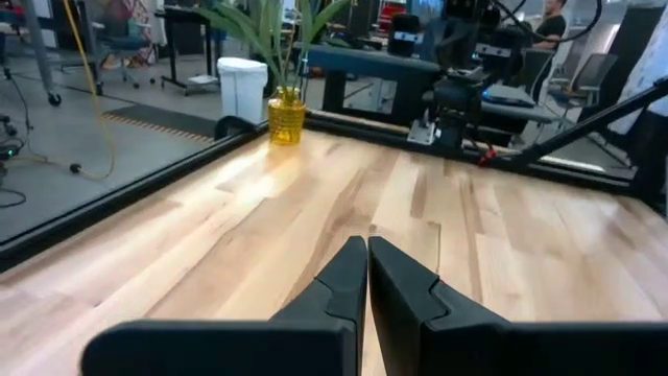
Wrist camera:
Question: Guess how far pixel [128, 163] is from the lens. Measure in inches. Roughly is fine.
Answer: 92 inches.

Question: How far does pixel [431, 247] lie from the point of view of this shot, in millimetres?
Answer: 401 millimetres.

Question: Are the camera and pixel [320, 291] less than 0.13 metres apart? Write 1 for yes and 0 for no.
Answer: 1

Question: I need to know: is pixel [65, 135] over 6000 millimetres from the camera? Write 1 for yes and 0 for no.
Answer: 0

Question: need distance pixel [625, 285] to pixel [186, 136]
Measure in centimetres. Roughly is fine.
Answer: 306 centimetres.

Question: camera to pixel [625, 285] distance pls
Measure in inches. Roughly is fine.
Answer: 15 inches.

